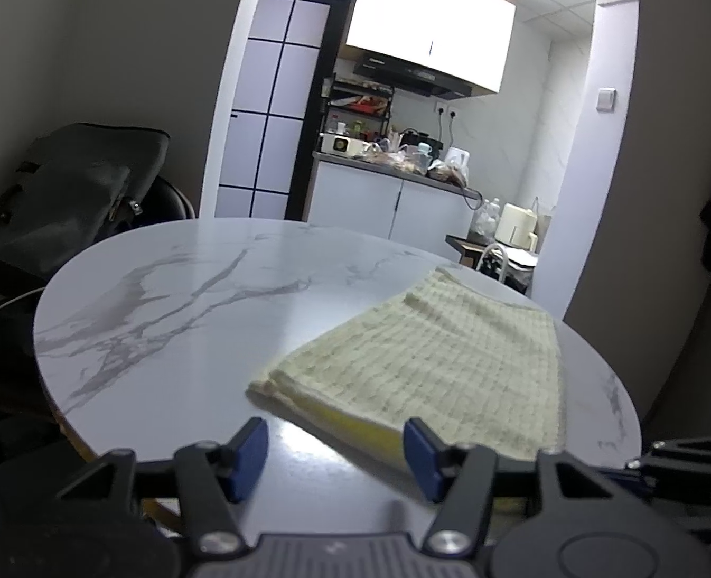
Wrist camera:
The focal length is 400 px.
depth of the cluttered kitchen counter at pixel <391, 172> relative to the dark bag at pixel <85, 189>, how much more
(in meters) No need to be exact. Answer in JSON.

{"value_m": 1.5}

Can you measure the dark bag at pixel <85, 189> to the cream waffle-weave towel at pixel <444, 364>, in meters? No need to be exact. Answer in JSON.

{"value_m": 0.7}

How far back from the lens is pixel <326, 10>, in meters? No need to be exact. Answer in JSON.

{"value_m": 2.2}

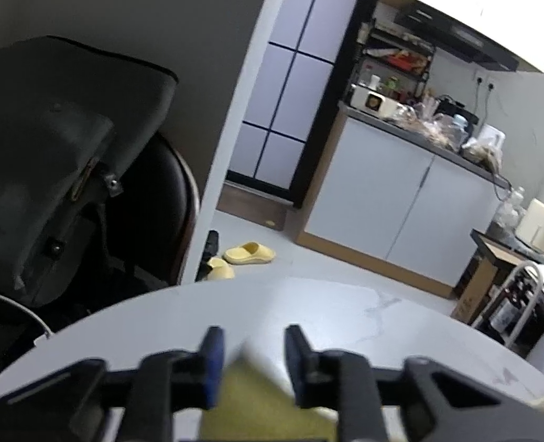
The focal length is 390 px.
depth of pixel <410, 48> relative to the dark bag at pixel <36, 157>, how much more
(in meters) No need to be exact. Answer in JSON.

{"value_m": 1.6}

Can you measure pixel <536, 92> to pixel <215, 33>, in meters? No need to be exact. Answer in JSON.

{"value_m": 2.5}

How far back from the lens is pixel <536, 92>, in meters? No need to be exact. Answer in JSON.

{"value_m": 2.1}

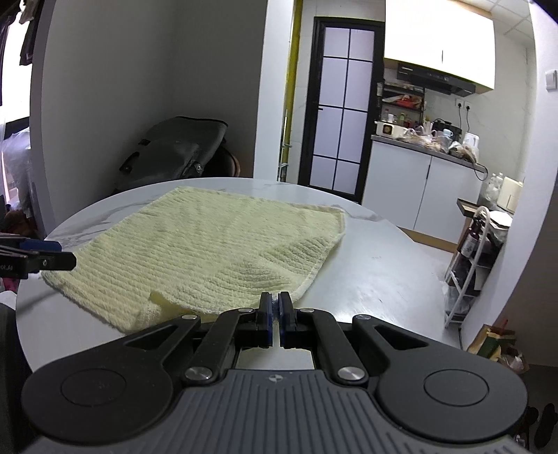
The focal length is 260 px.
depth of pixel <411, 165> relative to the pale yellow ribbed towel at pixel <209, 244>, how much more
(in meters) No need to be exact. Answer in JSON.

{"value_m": 1.5}

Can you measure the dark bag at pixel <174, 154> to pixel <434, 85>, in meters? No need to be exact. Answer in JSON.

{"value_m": 2.2}

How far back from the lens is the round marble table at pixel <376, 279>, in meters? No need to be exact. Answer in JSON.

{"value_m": 0.3}

